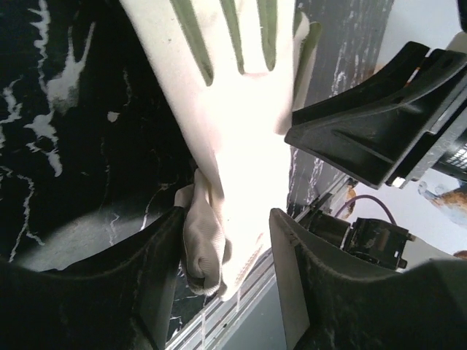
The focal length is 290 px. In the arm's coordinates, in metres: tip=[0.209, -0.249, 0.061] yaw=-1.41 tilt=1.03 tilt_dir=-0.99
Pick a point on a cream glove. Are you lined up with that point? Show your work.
Cream glove: at (220, 55)
Spot straight below the gripper: (184, 196)
Offset right in the picture: about 0.030 m
Offset up in the picture: about 0.073 m
Picture right, in the arm's axes = (cos(yaw), sin(yaw)) = (cos(-1.41), sin(-1.41)) = (0.160, -0.987)
Picture up, in the arm's axes = (-sin(yaw), cos(yaw)) = (0.987, 0.160)
Move = offset right * picture right + offset up * picture up = 0.030 * (0.160, -0.987) + 0.073 * (0.987, 0.160) = (0.077, -0.018) m
Goal = tip + move = (0.209, -0.249) + (0.077, -0.018) = (0.286, -0.267) m
Distance to move = sqrt(0.077^2 + (-0.018)^2) = 0.079 m
Lined up (within 0.02 m)? 0.079 >= 0.02, so no
